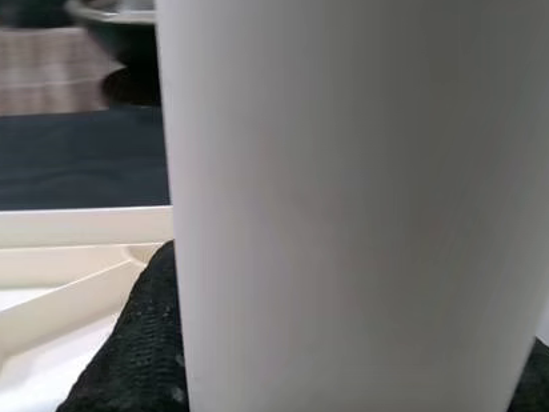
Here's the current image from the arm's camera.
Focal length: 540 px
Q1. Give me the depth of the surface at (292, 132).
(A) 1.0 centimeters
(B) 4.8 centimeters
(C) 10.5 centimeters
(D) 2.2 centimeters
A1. (B) 4.8 centimeters

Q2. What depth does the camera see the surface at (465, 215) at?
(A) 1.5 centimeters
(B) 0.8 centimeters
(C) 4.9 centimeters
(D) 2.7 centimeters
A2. (C) 4.9 centimeters

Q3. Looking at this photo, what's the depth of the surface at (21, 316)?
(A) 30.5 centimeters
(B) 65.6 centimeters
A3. (A) 30.5 centimeters

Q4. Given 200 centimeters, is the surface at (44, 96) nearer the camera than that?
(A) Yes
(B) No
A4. (A) Yes

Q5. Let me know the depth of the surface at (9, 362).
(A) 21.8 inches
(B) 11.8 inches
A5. (B) 11.8 inches

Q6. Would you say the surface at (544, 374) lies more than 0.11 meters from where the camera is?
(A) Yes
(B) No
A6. (B) No

